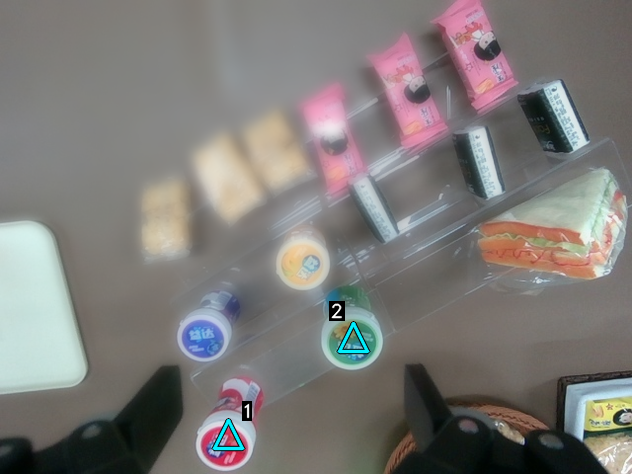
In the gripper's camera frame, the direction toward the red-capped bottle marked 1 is down.
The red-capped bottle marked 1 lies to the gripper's left.
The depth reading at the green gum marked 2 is 33.6 centimeters.
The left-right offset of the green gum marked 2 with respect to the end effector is 3.8 centimeters right.
